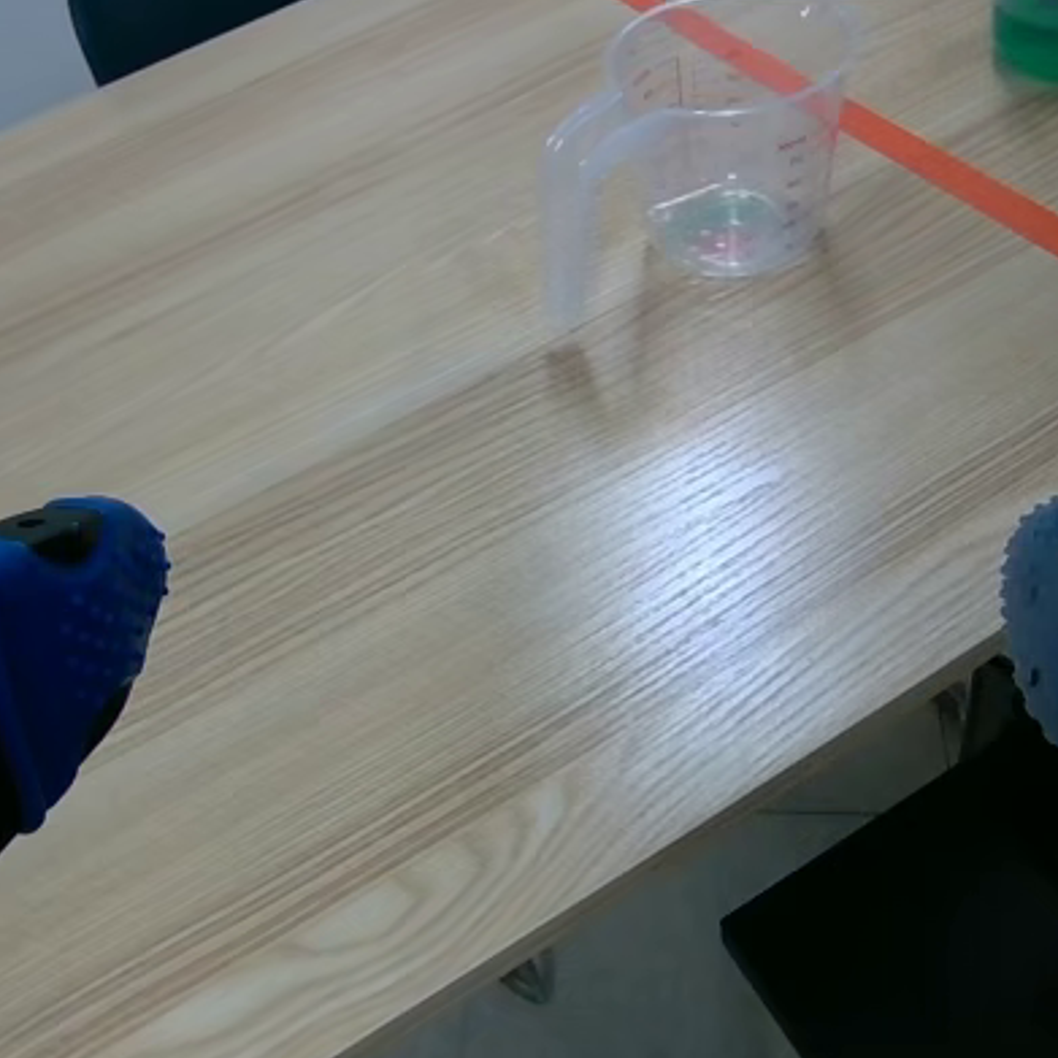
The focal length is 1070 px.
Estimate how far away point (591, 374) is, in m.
0.420
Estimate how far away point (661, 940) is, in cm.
97.2
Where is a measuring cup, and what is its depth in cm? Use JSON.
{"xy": [729, 155], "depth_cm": 38.8}
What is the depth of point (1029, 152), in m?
0.456
